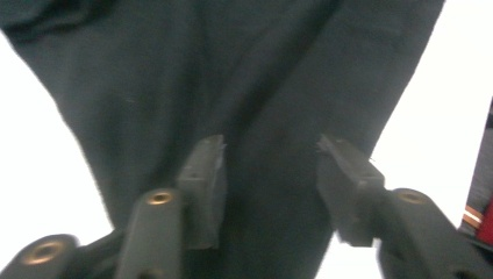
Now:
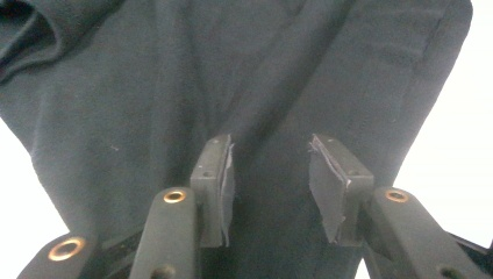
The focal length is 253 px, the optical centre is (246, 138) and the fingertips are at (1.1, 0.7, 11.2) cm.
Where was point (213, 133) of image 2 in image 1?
[212, 95]
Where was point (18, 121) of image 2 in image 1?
[46, 73]
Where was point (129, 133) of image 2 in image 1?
[142, 89]
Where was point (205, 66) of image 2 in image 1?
[211, 38]
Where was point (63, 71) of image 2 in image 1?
[87, 34]
